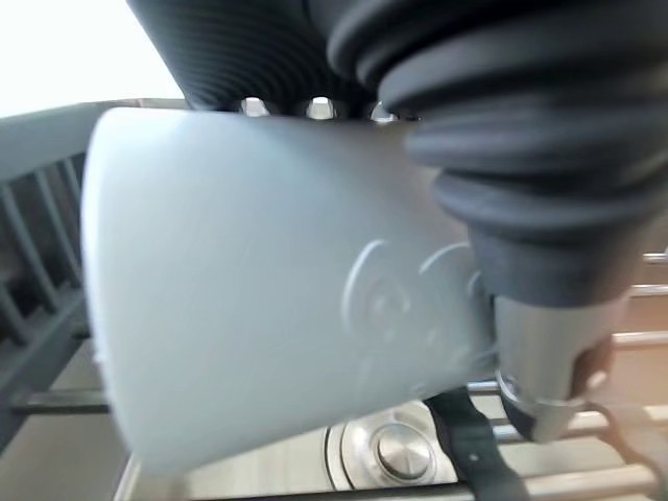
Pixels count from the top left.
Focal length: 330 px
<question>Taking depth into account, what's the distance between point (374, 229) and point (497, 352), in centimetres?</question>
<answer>Approx. 5cm.</answer>
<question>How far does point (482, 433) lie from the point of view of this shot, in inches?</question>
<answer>Approx. 4in.</answer>
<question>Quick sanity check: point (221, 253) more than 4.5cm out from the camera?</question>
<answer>Yes.</answer>
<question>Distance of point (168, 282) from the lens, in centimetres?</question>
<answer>Approx. 6cm.</answer>
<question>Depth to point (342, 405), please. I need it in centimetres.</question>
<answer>Approx. 8cm.</answer>
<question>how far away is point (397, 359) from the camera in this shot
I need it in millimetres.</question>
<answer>Approx. 78mm.</answer>
